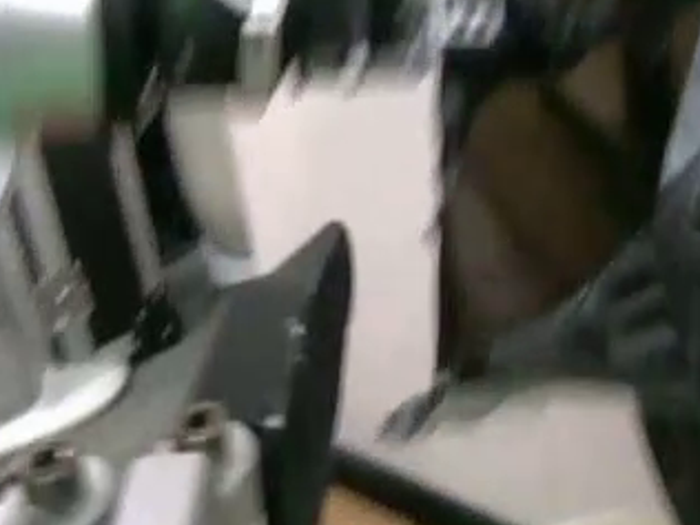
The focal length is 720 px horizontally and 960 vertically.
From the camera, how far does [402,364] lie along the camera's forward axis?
29.01 inches

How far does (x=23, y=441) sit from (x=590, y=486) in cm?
94.3

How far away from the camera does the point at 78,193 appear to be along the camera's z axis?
1.23 meters

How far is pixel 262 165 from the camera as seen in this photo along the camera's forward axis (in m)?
0.84

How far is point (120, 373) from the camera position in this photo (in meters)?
1.25

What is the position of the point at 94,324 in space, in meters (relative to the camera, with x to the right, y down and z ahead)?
(-0.432, 0.079, 1.278)

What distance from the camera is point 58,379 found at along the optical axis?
1246 mm

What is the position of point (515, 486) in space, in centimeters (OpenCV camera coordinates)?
(15.4, 15.6, 65.6)

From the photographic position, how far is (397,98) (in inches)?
25.72

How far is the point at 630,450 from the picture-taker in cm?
55.3

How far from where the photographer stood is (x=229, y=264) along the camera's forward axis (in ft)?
4.24

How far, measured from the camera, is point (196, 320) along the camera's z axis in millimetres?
1357

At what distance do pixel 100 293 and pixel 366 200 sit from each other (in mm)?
717

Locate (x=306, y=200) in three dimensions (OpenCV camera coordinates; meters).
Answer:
(-0.045, -0.051, 0.790)
